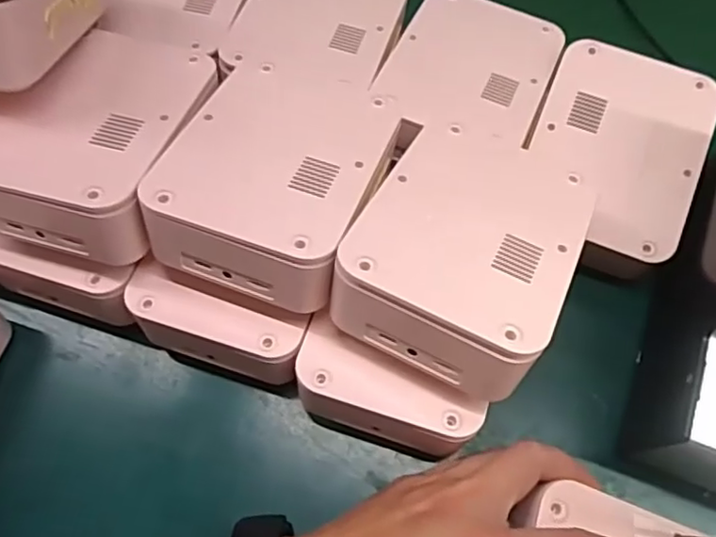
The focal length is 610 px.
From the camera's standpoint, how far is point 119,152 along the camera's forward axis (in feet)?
0.980

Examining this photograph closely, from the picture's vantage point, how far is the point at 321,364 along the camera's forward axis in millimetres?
310

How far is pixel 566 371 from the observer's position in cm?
37.1

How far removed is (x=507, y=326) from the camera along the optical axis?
0.254 metres

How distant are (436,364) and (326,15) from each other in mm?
251

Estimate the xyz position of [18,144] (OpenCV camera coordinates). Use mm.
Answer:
(-163, -59, 295)

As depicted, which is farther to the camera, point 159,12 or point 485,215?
point 159,12

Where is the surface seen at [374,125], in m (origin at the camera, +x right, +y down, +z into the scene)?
(0.009, -0.077, 0.332)

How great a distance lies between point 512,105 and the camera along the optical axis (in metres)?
0.375

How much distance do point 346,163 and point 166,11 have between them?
182mm

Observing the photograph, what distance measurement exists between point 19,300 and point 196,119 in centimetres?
16.1

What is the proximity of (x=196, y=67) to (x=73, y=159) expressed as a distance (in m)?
0.092

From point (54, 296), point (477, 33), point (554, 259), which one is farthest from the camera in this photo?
point (477, 33)

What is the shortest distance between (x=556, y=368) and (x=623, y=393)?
41 millimetres

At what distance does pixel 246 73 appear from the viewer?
35.1cm

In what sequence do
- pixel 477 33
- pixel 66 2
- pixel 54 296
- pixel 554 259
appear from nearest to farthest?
pixel 554 259 → pixel 66 2 → pixel 54 296 → pixel 477 33

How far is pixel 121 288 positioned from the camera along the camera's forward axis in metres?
0.327

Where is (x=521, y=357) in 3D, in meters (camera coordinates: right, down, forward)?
(0.067, 0.037, 0.252)

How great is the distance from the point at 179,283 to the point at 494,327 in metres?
0.173

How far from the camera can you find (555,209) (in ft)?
0.989

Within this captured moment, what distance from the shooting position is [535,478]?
0.953 ft

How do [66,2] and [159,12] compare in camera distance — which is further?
[159,12]
